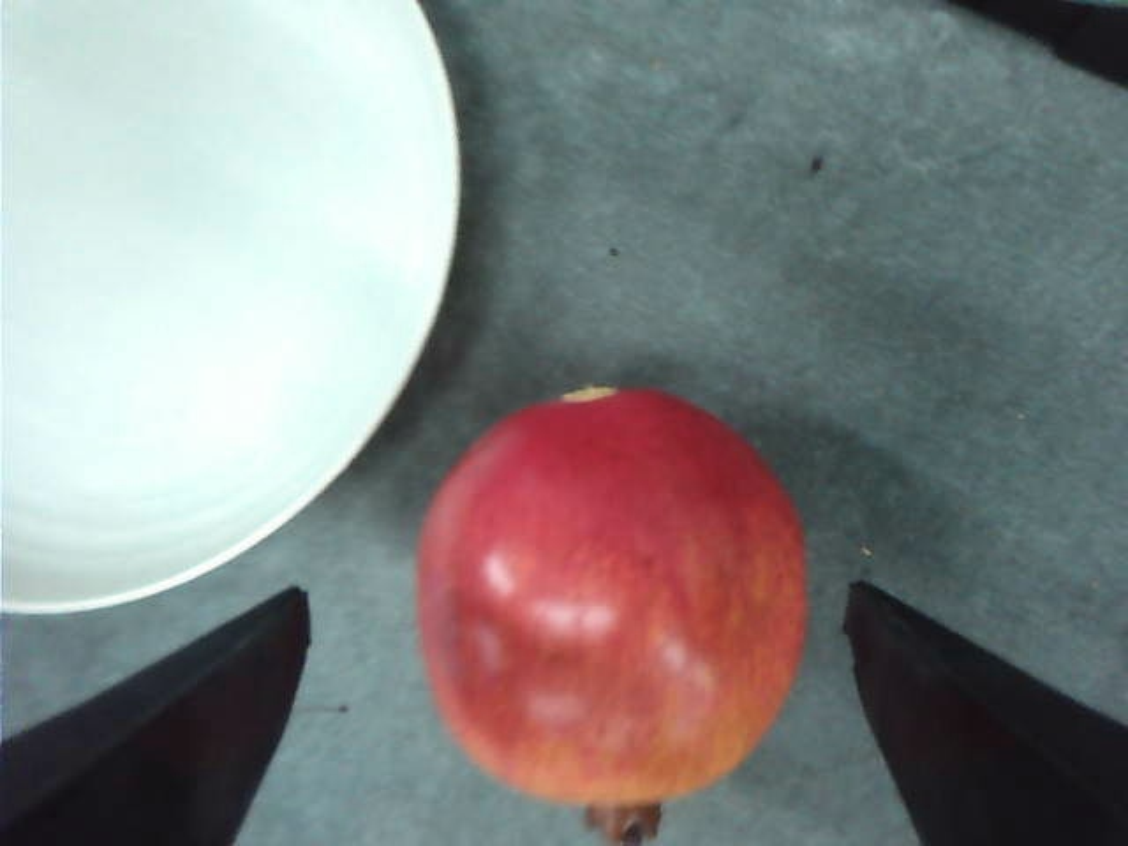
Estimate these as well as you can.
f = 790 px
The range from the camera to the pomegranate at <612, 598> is 13 cm.
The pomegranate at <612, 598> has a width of 7 cm.
